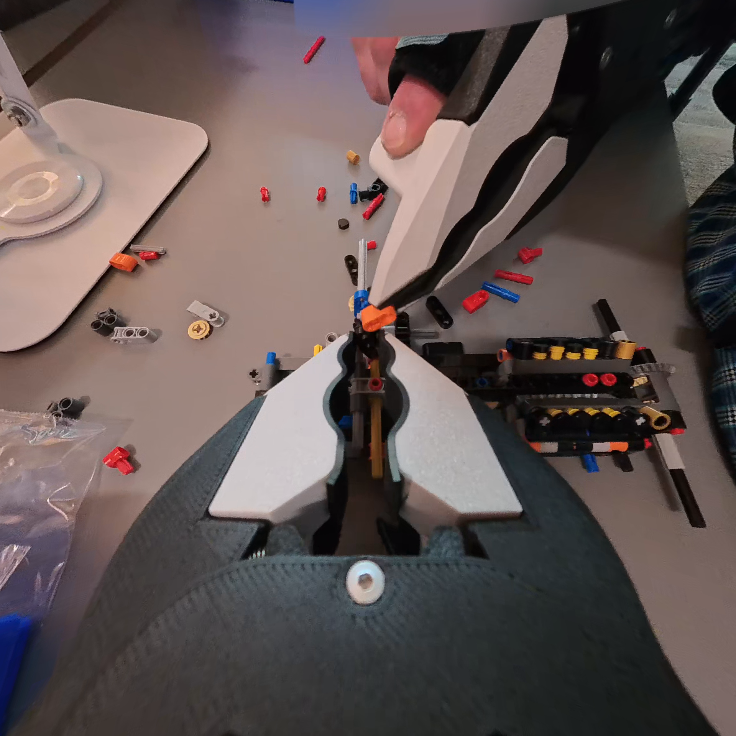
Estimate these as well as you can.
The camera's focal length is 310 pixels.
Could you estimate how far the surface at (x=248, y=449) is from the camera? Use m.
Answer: Looks like 0.077 meters.
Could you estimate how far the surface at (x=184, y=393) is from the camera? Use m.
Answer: Looks like 0.175 meters.
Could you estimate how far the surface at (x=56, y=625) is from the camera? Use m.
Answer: Looks like 0.134 meters.
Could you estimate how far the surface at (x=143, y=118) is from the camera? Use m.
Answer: Looks like 0.268 meters.
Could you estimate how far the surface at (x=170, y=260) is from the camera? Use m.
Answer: Looks like 0.212 meters.
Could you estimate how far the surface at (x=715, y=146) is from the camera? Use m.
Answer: Looks like 1.162 meters.
